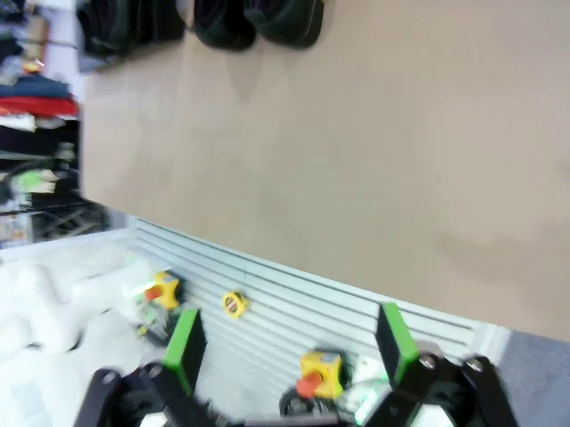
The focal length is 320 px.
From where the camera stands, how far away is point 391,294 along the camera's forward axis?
0.381m

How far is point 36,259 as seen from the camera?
146.9 cm

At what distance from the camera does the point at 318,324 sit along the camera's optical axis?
0.616 metres

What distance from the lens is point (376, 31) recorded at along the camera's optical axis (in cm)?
33.8

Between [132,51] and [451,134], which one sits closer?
[451,134]

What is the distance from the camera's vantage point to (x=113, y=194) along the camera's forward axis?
2.464 ft

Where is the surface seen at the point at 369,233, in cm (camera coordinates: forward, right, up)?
(38.7, 10.3, -1.8)

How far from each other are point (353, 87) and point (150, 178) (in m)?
0.460

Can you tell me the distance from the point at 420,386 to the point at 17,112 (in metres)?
1.927

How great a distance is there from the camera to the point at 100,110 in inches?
29.89

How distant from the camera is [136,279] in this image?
0.869m

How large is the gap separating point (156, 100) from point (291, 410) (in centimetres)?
73.1

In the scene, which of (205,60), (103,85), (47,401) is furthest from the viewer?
(47,401)

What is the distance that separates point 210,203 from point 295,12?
332 mm

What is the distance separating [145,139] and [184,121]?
0.141 meters

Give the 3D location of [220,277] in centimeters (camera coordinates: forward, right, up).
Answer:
(76.4, -15.4, -14.0)

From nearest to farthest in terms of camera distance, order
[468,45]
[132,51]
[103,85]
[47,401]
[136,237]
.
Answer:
[468,45] → [132,51] → [103,85] → [136,237] → [47,401]

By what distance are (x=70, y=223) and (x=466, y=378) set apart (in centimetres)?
372.2

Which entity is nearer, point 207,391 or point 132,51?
point 132,51

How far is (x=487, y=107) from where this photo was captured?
28.4cm

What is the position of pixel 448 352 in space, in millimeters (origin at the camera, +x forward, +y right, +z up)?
(466, 276, -225)

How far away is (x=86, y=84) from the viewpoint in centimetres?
81.0

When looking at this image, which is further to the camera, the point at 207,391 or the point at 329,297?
the point at 207,391
